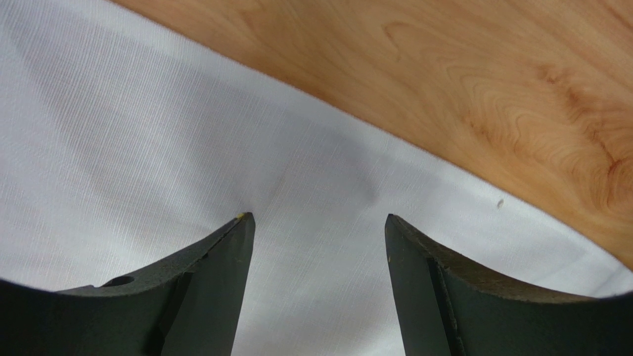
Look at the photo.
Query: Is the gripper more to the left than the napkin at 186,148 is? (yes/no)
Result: no
